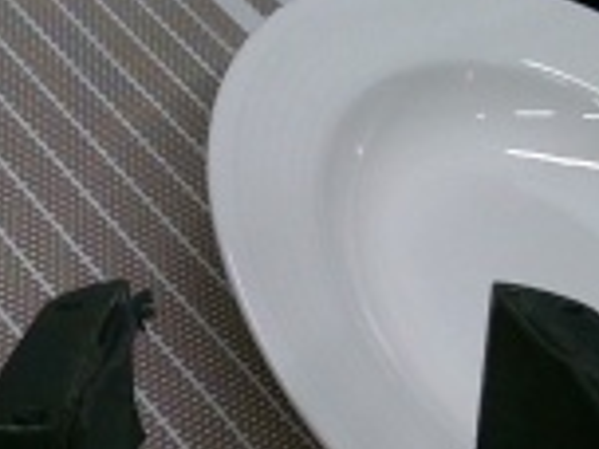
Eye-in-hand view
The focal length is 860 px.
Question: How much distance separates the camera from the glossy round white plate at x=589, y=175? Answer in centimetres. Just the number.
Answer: 28.3

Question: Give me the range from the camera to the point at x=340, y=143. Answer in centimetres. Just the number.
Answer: 22.9

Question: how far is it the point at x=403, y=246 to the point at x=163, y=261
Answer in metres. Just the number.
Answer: 0.069

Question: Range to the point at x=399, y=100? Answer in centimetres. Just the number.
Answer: 25.6

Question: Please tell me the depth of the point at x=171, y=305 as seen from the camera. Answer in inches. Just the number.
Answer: 8.1

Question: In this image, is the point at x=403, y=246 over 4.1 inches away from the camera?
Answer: yes

